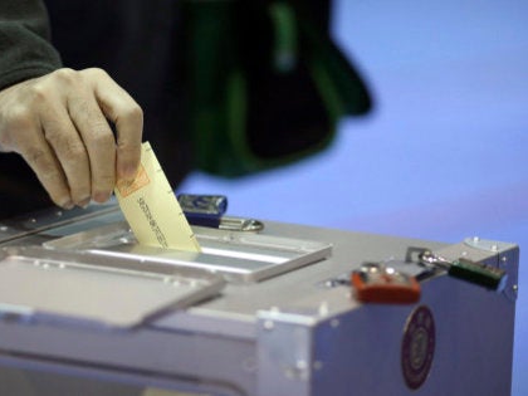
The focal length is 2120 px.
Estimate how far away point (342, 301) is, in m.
1.261
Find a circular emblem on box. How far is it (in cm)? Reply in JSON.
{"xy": [418, 347], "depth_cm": 132.2}
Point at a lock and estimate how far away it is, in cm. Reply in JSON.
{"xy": [462, 269], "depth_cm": 134.4}
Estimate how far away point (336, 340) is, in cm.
122.9
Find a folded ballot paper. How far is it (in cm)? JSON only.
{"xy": [155, 208], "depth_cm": 141.1}
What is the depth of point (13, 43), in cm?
146.3
